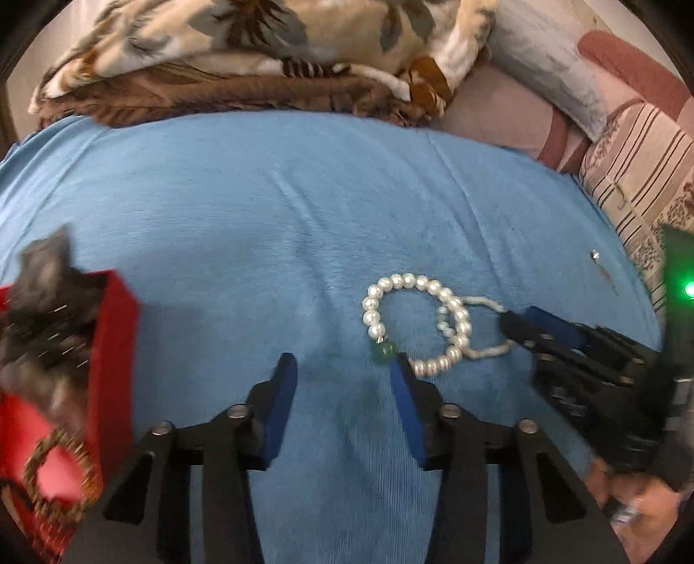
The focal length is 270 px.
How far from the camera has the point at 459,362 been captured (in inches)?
6.03

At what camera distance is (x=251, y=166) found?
21.0cm

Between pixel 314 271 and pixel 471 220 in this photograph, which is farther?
pixel 471 220

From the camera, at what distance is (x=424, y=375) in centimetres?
14.4

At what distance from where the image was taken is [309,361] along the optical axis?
0.452ft

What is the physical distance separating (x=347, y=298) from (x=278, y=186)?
0.367 feet

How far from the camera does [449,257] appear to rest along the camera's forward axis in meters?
0.195

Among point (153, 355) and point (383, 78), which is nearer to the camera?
point (153, 355)

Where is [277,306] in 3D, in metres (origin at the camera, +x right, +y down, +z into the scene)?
(-0.039, 0.009, 0.150)

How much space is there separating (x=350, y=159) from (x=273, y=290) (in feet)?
0.528

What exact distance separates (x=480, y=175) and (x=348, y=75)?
0.708ft

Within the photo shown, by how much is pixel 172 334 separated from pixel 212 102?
1.033ft

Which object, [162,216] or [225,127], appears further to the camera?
[225,127]

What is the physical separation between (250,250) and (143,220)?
0.329ft

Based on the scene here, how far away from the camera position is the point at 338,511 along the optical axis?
0.099 m

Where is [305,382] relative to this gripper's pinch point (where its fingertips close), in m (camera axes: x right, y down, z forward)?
(-0.020, 0.012, 0.001)

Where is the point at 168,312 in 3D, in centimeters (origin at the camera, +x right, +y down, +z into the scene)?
(-10.5, 1.2, 13.3)

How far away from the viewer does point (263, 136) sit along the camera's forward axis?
240 millimetres

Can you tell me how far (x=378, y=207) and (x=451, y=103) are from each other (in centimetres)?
29.4

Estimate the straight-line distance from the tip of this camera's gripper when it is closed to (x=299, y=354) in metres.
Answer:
0.025

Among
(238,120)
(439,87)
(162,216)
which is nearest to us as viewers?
(162,216)

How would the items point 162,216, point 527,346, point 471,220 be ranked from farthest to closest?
point 471,220, point 162,216, point 527,346

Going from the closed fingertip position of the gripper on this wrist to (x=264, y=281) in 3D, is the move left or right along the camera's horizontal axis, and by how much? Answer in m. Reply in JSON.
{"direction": "left", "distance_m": 0.048}

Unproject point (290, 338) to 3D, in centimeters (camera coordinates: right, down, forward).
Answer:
(-2.9, 2.6, 14.2)

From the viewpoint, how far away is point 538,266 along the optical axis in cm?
21.7

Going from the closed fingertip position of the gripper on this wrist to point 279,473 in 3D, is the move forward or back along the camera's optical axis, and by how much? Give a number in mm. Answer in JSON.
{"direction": "back", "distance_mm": 26}

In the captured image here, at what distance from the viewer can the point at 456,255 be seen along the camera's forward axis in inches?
7.76
